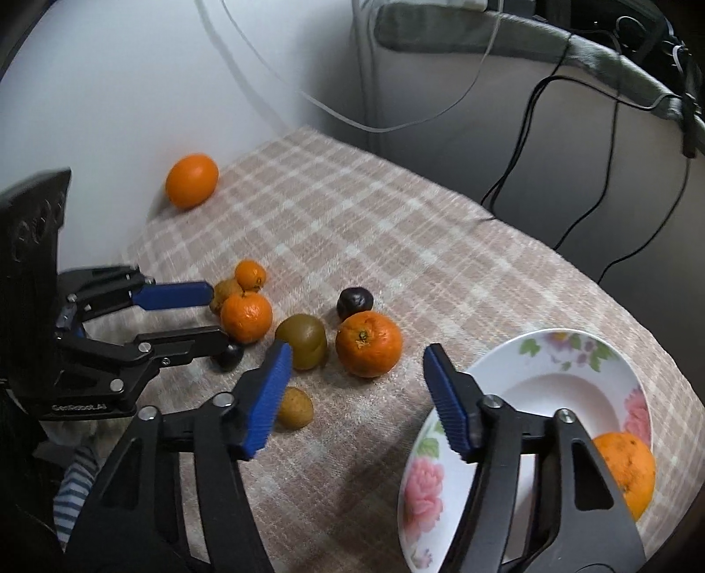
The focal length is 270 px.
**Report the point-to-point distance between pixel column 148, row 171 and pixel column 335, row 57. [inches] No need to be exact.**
13 in

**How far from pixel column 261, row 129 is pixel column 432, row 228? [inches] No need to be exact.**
12 in

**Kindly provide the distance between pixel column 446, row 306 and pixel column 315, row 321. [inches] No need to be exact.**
4 in

